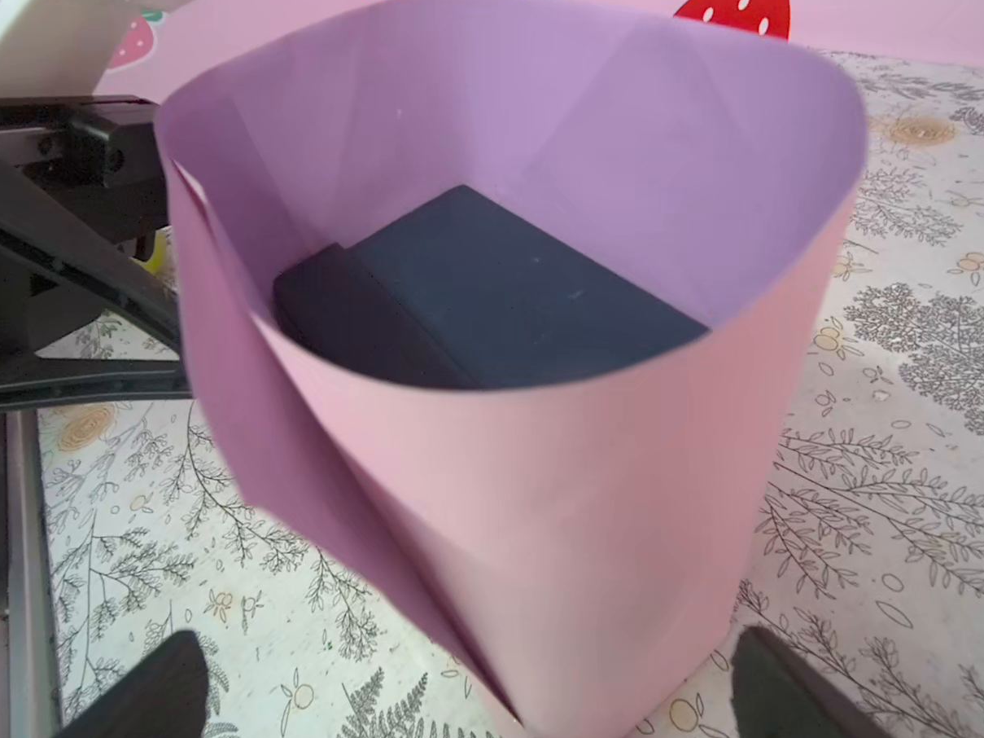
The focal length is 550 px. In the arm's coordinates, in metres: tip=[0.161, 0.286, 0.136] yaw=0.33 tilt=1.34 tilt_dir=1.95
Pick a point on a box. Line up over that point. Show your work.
Box: at (483, 299)
Going straight down, the gripper lands at: (464, 662)
Gap right in the picture ≈ 0.007 m
Gap up in the picture ≈ 0.088 m
Picture right, in the arm's axes = (cos(yaw), sin(yaw)) = (cos(0.33), sin(0.33)) = (0.946, 0.324)
Picture up, in the arm's axes = (-sin(yaw), cos(yaw)) = (-0.324, 0.946)
Move = gap right × picture right + gap up × picture up = 0.007 × (0.946, 0.324) + 0.088 × (-0.324, 0.946) = (-0.022, 0.086) m
Goal = tip + move = (0.161, 0.286) + (-0.022, 0.086) = (0.139, 0.372) m
Length of the move = √((-0.022)² + 0.086²) = 0.089 m
Lined up to begin with (within 0.02 m)? 0.089 ≥ 0.02, so no
